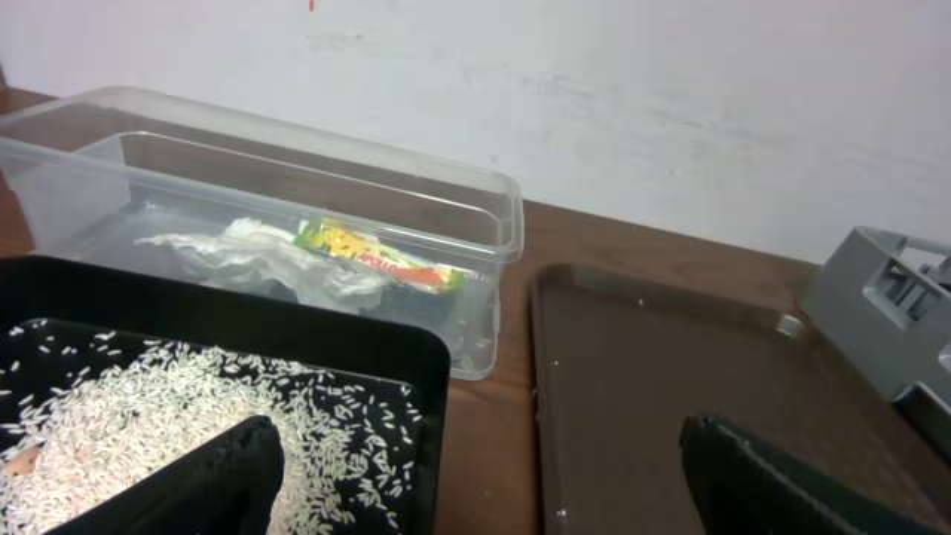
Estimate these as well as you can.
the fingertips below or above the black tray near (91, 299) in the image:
below
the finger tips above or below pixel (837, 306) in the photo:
below
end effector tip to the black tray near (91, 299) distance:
12.1 inches
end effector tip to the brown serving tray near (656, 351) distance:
13.7 inches
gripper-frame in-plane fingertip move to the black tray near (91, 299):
9.3 inches left and 2.9 inches down
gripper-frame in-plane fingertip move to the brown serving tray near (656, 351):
5.9 inches right and 6.7 inches down
